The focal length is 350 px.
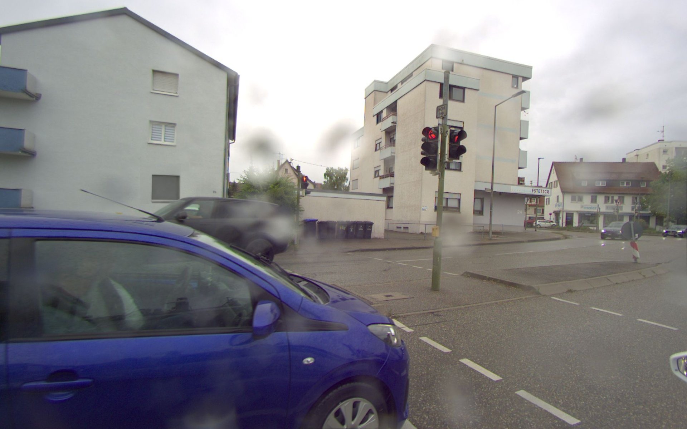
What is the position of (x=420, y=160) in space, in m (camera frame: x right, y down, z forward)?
(1.44, -1.05, 6.81)

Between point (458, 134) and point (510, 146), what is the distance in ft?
98.3

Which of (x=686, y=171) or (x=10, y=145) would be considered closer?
(x=10, y=145)

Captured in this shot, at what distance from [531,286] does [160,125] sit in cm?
1919

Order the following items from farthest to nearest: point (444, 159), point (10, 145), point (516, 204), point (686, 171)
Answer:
point (686, 171), point (516, 204), point (10, 145), point (444, 159)

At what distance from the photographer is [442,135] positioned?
6834 millimetres

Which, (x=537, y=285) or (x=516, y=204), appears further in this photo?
(x=516, y=204)

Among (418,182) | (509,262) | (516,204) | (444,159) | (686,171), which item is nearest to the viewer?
(444,159)

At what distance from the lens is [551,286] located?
7213mm

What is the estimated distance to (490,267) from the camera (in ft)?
29.1

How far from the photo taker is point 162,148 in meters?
18.9

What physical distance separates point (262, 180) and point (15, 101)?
41.0 ft

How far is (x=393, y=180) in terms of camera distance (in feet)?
107

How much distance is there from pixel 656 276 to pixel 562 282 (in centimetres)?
381

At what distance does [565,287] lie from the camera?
738 centimetres

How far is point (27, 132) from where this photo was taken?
16.7 meters

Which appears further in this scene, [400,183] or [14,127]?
[400,183]

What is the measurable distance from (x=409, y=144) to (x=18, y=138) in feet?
81.1

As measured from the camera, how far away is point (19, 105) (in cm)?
1689

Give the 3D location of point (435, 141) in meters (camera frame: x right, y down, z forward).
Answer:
(1.70, -1.39, 6.70)

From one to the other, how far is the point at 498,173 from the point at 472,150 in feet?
16.2

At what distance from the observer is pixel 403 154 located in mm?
31027

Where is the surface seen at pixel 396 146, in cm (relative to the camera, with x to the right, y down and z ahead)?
(462, -621, 3224)
